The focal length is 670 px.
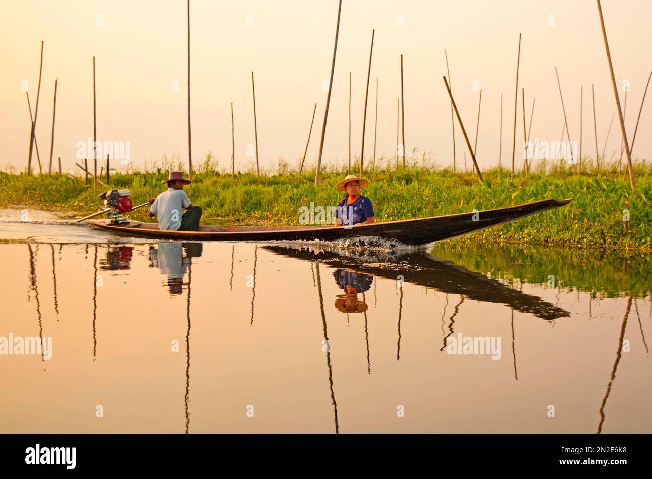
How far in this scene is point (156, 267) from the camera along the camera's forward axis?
312 inches

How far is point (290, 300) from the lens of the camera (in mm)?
5840

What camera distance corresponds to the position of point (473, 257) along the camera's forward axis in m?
9.12

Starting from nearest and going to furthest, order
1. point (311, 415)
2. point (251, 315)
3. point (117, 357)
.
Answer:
1. point (311, 415)
2. point (117, 357)
3. point (251, 315)

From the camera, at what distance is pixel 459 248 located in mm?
10469

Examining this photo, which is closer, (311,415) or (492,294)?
(311,415)

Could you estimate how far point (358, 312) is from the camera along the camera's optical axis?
5.26 metres

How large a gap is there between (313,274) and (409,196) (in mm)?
5786

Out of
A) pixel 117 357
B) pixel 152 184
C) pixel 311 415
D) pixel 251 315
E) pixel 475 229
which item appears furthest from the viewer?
pixel 152 184

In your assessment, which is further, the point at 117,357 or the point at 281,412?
the point at 117,357

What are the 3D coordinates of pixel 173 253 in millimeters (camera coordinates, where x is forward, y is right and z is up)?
(9523, -2162, -196)

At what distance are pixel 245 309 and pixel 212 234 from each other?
5.14 meters

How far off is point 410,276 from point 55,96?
16.6 metres

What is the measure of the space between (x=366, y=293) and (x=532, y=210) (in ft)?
8.50

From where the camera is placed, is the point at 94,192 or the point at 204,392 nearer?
the point at 204,392

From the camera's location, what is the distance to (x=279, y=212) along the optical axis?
563 inches

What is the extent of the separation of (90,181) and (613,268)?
16.6m

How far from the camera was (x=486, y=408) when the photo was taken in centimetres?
313

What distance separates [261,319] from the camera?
5.02m

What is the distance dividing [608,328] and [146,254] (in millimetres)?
6515

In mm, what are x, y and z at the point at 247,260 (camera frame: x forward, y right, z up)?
(8734, -1029, -278)

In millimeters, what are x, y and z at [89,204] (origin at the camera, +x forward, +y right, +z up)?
(18422, -6512, 972)

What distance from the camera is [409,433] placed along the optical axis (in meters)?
2.82
